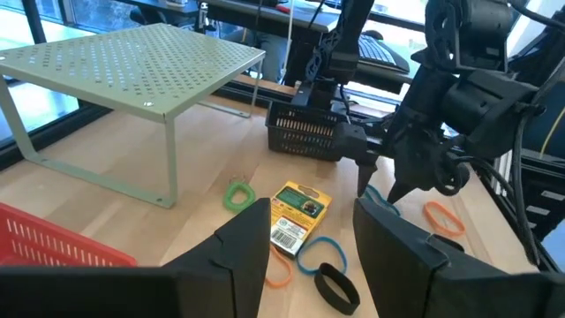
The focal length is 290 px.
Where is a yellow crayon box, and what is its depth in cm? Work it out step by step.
Pixel: (298, 202)
Endpoints: (271, 199), (312, 229)
Span in the image = √((312 − 271)² + (229 − 199)²) = 51 px
Actual span ≈ 6.8 cm
Distance = focal length × actual span ÷ span in the image = 290 × 6.8 ÷ 51 = 38.7 cm
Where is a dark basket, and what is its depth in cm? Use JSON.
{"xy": [306, 144], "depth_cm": 48.6}
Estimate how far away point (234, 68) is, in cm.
41.5
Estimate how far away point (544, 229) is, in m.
0.646
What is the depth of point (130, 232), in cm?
31.4
